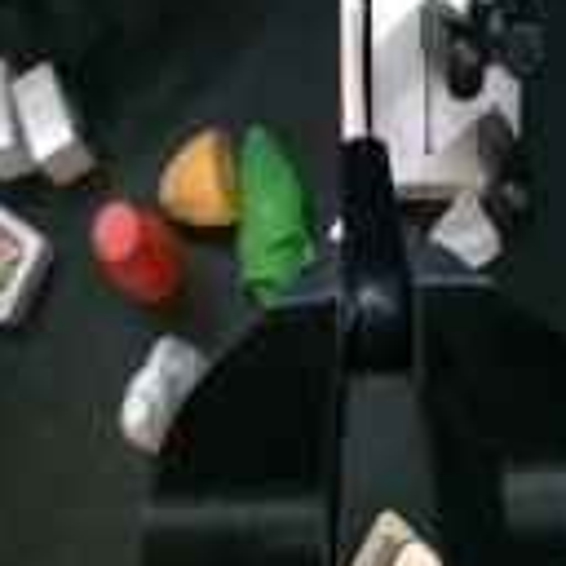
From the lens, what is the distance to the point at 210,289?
1.205ft

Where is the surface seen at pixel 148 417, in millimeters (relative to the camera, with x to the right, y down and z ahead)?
(-56, 41, 300)

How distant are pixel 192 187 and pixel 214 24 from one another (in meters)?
0.081

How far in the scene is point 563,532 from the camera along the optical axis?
73 mm

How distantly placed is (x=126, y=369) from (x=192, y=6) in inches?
6.00

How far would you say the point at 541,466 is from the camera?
7.5 centimetres

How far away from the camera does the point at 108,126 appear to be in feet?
1.238

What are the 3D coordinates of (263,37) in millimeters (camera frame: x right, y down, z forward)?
(-11, -103, 381)

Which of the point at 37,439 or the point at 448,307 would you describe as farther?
the point at 37,439

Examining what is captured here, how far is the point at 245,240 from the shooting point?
0.361 metres

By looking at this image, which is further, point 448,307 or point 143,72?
point 143,72

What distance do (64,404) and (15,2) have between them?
0.168 meters

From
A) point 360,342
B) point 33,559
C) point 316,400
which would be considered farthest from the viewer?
point 33,559

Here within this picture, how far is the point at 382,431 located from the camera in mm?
349

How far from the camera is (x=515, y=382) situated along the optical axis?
0.286 feet

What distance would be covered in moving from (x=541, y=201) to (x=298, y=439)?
12.34 inches

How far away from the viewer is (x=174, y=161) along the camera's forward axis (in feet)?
1.176

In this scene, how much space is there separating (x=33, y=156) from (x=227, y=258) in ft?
0.348

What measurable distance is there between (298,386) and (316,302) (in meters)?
0.021

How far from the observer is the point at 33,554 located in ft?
1.158

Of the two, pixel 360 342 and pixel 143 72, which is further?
pixel 143 72

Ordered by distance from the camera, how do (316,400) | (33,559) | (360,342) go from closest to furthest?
(316,400) → (360,342) → (33,559)

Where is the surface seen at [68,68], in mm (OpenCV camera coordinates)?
(-117, -88, 382)
